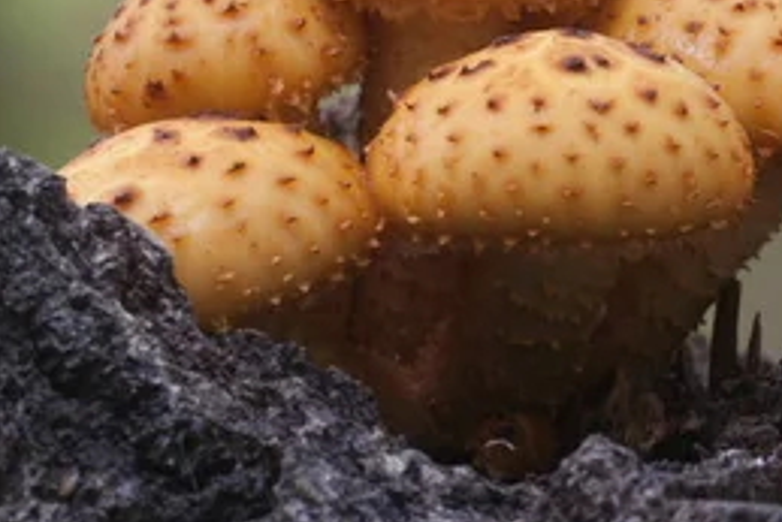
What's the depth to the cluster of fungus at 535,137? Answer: Roughly 40.4cm.
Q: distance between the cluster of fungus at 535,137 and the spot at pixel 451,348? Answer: Just about 6.0cm.
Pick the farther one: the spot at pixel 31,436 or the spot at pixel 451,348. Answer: The spot at pixel 451,348, I'd say.
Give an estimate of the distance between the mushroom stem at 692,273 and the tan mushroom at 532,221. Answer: I get 5.4cm.
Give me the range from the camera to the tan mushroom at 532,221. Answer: I'd say 40.6cm.
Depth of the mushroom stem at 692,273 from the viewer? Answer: Its depth is about 45.4cm.
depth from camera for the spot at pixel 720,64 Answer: 43.3cm.
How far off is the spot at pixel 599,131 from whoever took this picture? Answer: 40.4cm from the camera.
